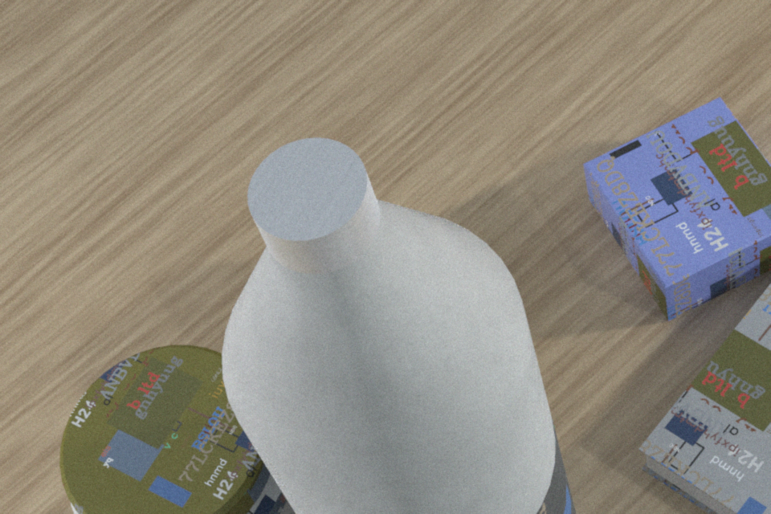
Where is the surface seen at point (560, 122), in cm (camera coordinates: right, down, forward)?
(8.3, -6.4, 77.8)

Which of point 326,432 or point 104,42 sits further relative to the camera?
point 104,42

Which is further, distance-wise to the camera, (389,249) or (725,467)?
(725,467)

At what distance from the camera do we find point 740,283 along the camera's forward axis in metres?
0.71

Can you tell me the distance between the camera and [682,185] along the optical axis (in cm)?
71.1

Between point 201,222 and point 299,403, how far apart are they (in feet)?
1.19

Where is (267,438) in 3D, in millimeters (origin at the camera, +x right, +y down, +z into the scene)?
(-33, 50, 452)

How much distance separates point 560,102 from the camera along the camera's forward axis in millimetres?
784

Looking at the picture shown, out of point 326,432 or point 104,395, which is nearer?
point 326,432

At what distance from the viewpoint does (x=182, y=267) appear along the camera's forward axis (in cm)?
77.7

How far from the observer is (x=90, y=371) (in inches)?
29.81

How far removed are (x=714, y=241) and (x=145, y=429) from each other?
25.7 centimetres

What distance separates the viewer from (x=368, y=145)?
2.601ft

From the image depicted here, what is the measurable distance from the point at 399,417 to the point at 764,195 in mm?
317

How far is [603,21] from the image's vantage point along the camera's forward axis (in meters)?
0.80

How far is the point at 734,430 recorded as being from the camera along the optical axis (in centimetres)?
65.9

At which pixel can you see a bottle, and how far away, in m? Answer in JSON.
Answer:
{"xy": [384, 354], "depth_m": 0.424}

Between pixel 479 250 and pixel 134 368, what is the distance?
0.19 meters
